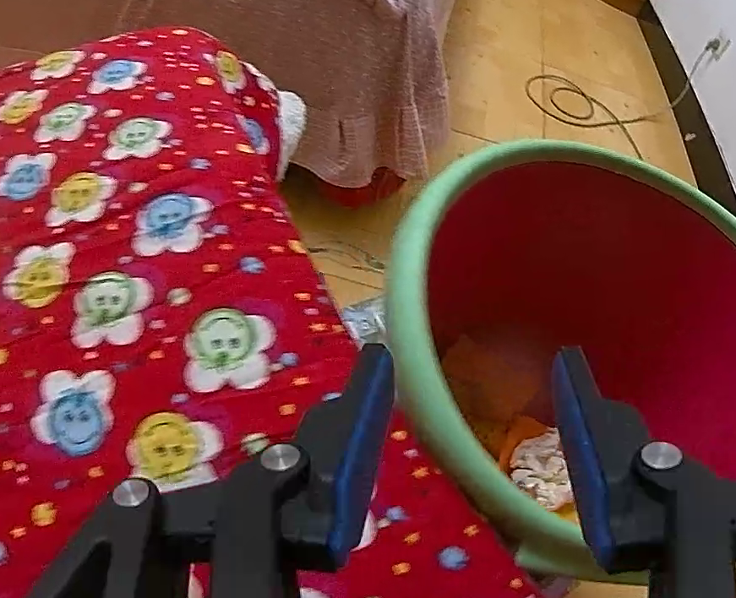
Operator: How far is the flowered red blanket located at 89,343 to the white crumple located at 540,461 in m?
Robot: 0.324m.
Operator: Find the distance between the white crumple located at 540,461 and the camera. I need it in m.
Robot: 0.378m.
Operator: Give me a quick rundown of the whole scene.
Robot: Two dark gripper fingers with blue inner pads reach in from the bottom of the view, over a green-rimmed bin with a red inside and some crumpled trash in it. To the left is a red cloth printed with smiling flowers, with a dusty pink cloth hanging behind it. A cable runs along the floor to a plug at the wall on the right.
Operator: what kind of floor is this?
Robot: It's a yellowish-tan floor with visible seams, like tile or wood-look panels.
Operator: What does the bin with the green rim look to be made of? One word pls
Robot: Plastic
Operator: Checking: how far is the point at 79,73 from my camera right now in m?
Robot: 0.298m.
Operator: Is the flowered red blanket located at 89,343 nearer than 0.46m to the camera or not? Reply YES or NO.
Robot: YES.
